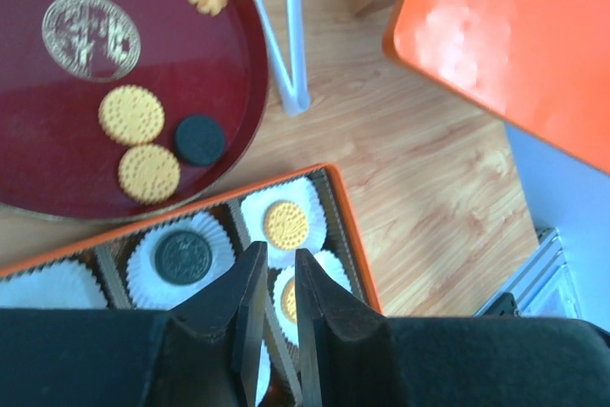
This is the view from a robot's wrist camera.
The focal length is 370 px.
To drag the black cookie seen at (198, 133) toward the middle of the image, which side of it do you hold, right or left? Return JSON.
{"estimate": "right"}
Where would you grab the dark red plate seen at (13, 82), its right or left side, to pull it in toward the middle of the image? Return JSON.
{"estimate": "right"}
Taking x as the pixel column, increasing rightward, which object would argmin over x return: the tan cookie seen at (285, 218) or the golden cookie seen at (130, 114)? Return JSON.
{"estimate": "the golden cookie"}
